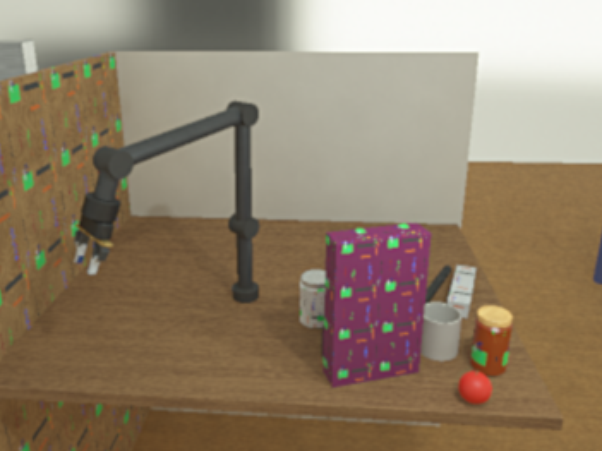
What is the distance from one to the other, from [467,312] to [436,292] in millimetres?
116

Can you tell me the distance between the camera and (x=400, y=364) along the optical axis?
3.904ft

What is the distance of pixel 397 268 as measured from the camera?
1.103m

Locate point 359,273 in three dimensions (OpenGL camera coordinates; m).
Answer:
(0.108, -0.088, -1.082)

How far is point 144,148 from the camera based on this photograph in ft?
3.601

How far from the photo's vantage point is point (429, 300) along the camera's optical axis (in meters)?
1.457

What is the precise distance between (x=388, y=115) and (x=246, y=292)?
77.2 cm

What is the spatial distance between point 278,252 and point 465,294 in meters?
0.563

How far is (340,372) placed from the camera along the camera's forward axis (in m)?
1.153

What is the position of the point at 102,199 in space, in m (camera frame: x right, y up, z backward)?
(-0.367, 0.047, -1.060)

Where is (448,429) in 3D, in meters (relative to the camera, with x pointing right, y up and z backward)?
(0.560, -0.772, -2.265)

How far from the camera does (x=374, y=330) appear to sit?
1.140 m

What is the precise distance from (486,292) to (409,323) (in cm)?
46.1

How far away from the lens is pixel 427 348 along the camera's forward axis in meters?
1.255

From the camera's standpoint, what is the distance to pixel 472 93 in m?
1.807

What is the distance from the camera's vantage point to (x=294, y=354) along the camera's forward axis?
1.265 m
